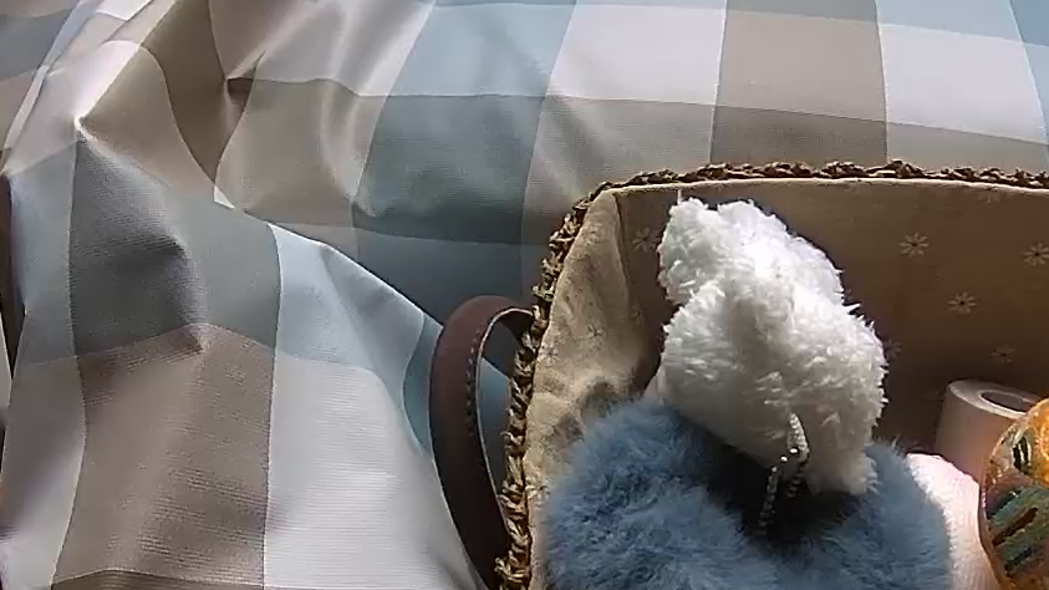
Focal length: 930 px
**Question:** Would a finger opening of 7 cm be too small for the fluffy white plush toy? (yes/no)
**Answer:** No.

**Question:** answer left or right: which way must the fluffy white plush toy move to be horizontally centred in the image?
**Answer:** left

